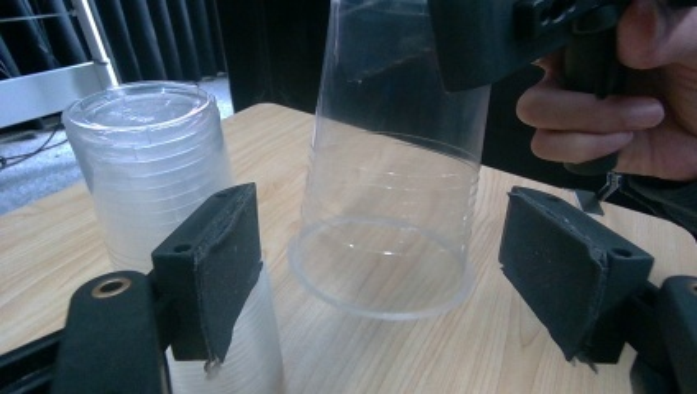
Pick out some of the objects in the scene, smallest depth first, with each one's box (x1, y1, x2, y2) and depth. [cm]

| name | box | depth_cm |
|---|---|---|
| stacked clear plastic cups | [62, 82, 283, 394] | 11.7 |
| white metal frame | [0, 0, 118, 128] | 133.7 |
| black curtain | [92, 0, 225, 82] | 188.6 |

